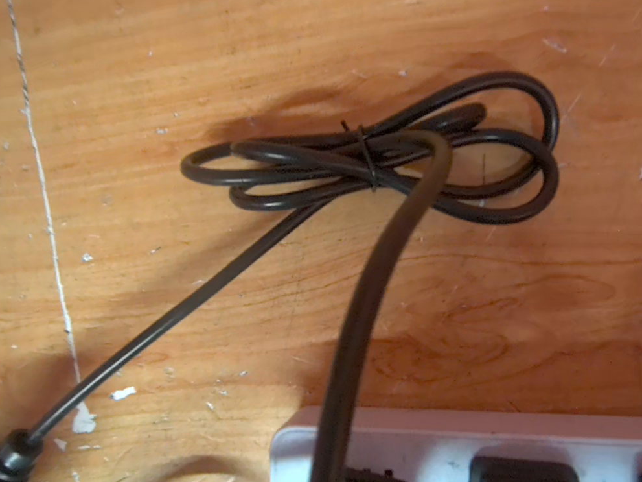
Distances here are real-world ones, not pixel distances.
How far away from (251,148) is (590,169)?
11.3 cm

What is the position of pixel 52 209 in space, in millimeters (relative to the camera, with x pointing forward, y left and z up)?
(181, 109, 11)

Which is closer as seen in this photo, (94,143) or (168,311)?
(168,311)

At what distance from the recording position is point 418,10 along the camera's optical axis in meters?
0.159

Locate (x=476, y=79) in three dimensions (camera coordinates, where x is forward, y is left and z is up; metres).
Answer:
(0.147, -0.051, 0.049)

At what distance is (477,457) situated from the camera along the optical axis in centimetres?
12.0

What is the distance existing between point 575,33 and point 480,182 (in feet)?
0.180

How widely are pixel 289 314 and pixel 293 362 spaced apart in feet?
0.055

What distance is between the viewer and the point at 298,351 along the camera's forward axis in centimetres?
15.8

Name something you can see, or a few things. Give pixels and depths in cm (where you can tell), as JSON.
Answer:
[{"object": "flat white multi-socket power strip", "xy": [617, 440], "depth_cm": 11.3}, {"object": "thin black cord", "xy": [354, 311]}]

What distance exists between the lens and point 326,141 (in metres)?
0.152

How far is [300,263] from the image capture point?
0.160m

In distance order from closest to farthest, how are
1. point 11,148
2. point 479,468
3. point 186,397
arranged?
point 479,468 < point 186,397 < point 11,148

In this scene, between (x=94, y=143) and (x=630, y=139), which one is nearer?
(x=630, y=139)

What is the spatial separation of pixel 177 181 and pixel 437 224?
0.099 metres

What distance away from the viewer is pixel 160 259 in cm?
17.0

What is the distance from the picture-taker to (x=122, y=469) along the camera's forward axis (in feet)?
0.548

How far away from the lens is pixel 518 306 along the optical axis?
0.145 meters
